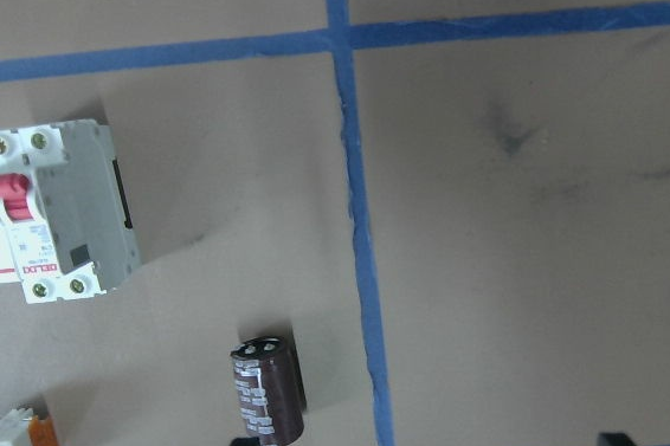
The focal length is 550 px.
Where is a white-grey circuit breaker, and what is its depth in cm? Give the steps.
Position in the image: (65, 214)
Edge pixels: (54, 123), (73, 300)
Size in the image = √((73 − 54)² + (300 − 123)²) = 178 px
True size ≈ 7.7 cm
Distance = focal length × true size ÷ size in the image = 550 × 7.7 ÷ 178 = 23.8 cm
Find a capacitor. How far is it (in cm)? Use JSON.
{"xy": [269, 389], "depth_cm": 27.4}
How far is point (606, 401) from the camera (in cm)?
30.3
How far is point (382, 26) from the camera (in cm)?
25.5
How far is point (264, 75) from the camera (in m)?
0.261
